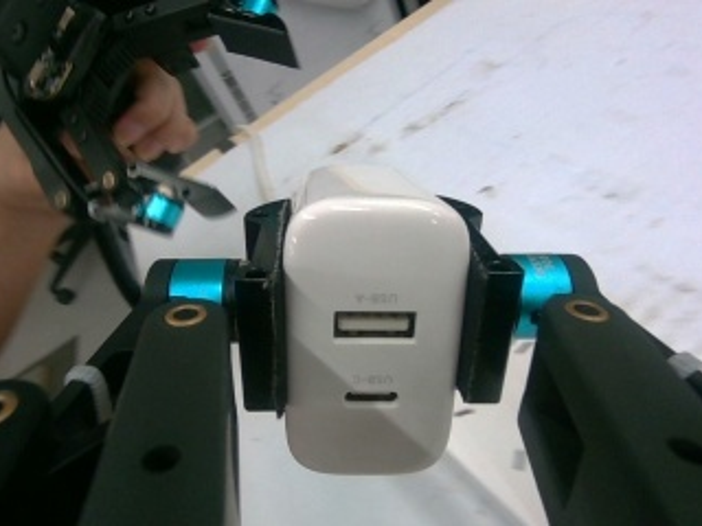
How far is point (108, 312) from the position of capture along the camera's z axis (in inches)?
73.03

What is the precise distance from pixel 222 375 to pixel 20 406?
2.4 cm

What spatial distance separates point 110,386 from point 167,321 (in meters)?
0.015

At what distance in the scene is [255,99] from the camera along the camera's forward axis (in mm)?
1897

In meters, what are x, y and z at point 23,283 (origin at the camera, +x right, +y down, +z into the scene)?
(-0.225, 0.014, 0.311)

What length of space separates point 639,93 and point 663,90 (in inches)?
0.54

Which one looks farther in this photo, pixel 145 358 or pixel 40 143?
pixel 40 143

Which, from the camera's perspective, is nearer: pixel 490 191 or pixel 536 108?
pixel 490 191

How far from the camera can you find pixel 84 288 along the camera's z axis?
2.084m

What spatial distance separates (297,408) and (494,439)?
4.87 inches

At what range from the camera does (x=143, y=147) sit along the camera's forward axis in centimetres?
23.9

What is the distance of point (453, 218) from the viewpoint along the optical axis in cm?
8.6

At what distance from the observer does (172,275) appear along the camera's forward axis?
90 millimetres

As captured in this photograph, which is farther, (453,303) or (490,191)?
(490,191)

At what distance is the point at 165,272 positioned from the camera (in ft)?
0.297

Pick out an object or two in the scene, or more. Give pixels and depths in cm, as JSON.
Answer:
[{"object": "charger", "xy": [371, 253], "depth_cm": 8.6}]

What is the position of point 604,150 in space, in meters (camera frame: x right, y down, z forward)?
(0.162, -0.072, 0.316)

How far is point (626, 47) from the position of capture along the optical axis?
0.382 metres
